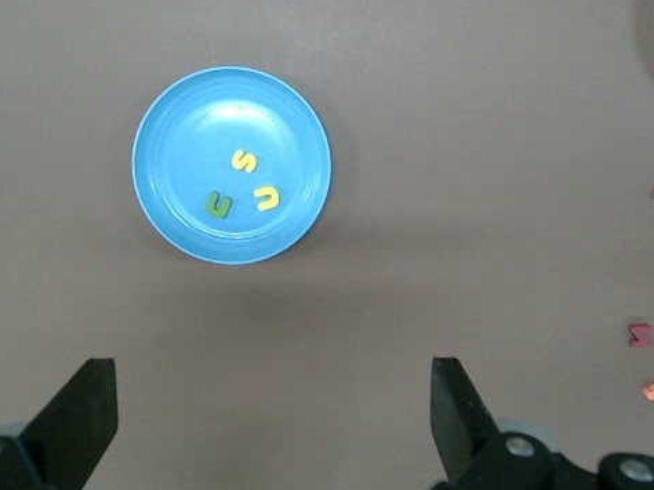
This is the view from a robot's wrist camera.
delta to the round mid-blue plate located at (x=232, y=167) (gripper frame) - 0.069 m to the left; 0.028 m up; 0.391 m forward.
